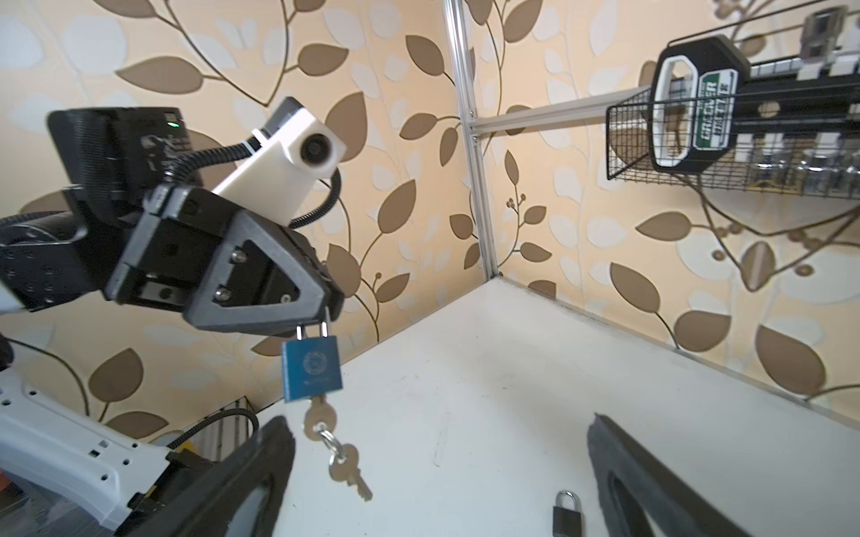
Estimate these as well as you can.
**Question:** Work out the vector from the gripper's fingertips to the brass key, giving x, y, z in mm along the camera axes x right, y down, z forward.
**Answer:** (-53, 14, 38)

